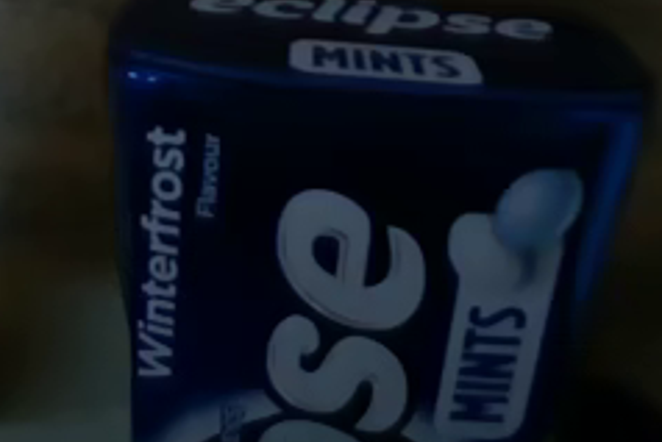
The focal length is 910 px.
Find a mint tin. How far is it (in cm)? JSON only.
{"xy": [368, 315], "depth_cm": 6.6}
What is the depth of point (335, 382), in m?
0.07
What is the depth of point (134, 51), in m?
0.06
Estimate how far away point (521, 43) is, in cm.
7.0
